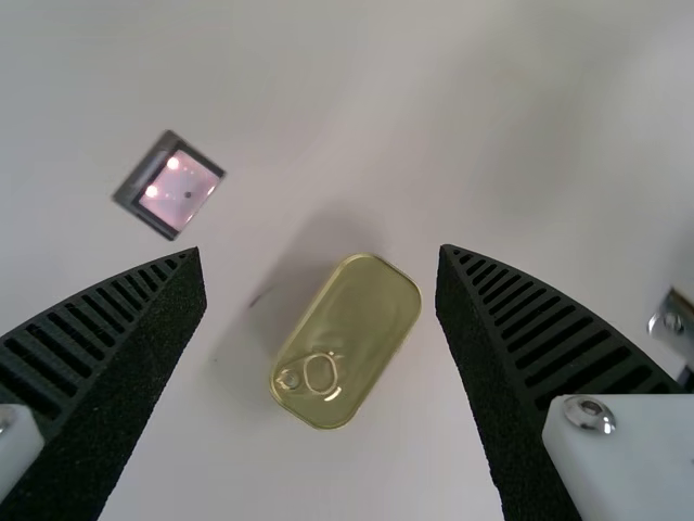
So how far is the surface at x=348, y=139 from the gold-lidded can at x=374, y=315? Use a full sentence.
A straight line from the surface at x=348, y=139 to the gold-lidded can at x=374, y=315 would be 12.5 centimeters long.
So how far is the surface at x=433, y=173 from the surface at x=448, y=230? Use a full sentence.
A straight line from the surface at x=433, y=173 to the surface at x=448, y=230 would be 4.2 centimeters long.
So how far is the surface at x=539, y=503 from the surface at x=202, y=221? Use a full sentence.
A straight line from the surface at x=539, y=503 to the surface at x=202, y=221 would be 25.9 centimeters long.
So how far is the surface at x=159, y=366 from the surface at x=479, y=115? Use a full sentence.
A straight line from the surface at x=159, y=366 to the surface at x=479, y=115 would be 27.9 centimeters long.
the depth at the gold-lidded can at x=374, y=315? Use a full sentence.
From where the picture was taken, the gold-lidded can at x=374, y=315 is about 25.8 centimeters away.
